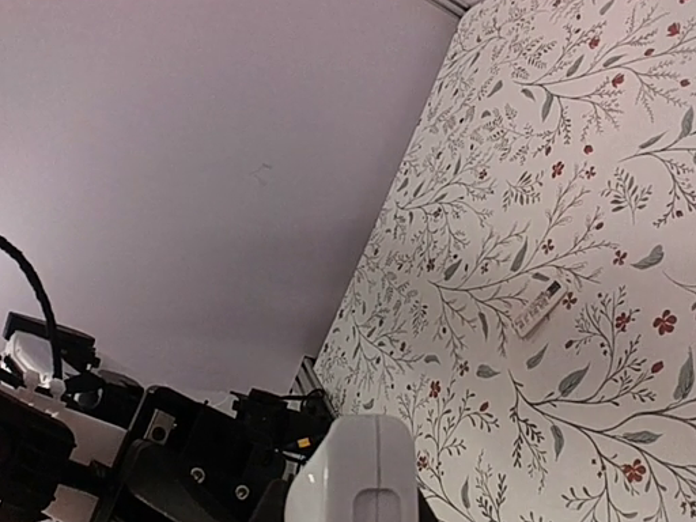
pixel (453,46) depth estimate - 74.1 cm
closest between pixel (526,258) and pixel (258,381) - Pixel (526,258)
pixel (598,461) depth estimate - 25.7 cm
depth of pixel (374,385) - 57.8 cm
